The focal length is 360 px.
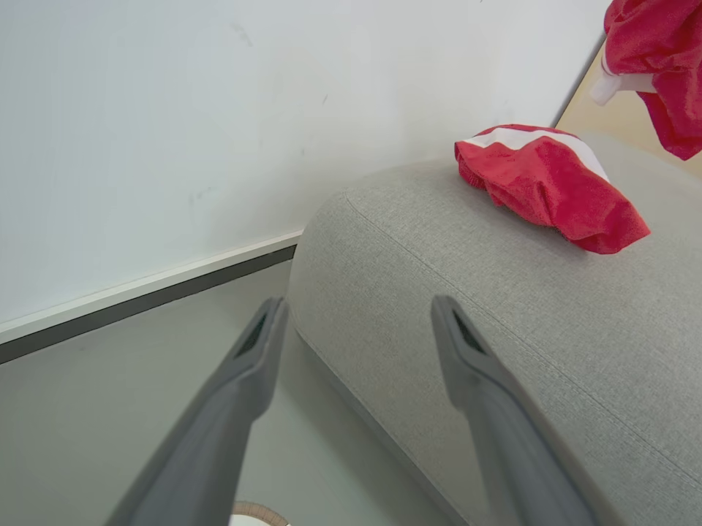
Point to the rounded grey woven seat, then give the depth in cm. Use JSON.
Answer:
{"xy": [541, 350], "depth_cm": 32.2}

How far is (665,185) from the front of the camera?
24.63 inches

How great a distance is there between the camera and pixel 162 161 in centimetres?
50.7

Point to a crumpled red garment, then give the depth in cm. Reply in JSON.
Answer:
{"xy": [549, 189], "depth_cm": 37.6}

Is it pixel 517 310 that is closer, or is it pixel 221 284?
pixel 517 310

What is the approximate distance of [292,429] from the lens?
20.94 inches

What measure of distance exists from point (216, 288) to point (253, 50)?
1.395ft

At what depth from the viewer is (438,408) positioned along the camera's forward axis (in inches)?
14.68

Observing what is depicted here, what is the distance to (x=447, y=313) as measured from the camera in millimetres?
98

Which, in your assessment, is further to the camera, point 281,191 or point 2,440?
point 281,191

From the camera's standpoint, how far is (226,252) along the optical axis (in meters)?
0.694

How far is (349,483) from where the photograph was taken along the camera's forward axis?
491 millimetres

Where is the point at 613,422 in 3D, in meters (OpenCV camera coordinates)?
(0.219, 0.133, 0.285)

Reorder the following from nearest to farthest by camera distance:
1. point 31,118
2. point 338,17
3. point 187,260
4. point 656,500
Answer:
point 656,500, point 31,118, point 338,17, point 187,260

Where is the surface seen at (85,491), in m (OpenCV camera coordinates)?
(-0.322, 0.276, 0.407)

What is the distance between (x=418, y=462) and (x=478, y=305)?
221mm

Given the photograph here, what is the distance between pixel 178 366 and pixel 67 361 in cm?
16.0

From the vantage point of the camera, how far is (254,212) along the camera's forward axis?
687mm

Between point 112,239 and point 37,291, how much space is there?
12.0 cm
